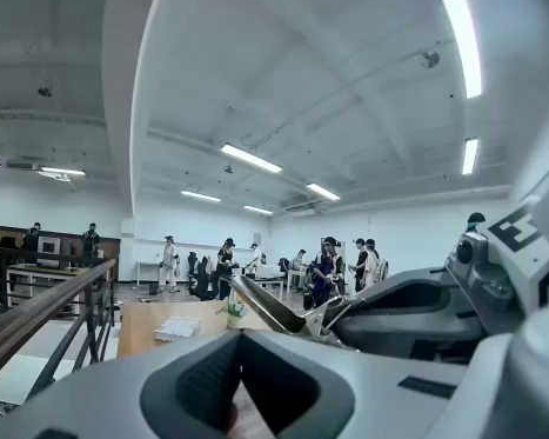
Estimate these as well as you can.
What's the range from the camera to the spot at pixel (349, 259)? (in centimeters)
504.2 centimeters
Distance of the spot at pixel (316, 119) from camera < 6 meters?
yes
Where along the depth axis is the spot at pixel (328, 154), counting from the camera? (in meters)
4.089 meters
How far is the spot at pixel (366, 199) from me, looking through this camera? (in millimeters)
5074 millimeters
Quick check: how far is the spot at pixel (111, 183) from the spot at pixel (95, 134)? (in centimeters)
195.5 centimeters
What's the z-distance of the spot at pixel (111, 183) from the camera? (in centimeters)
373.2 centimeters
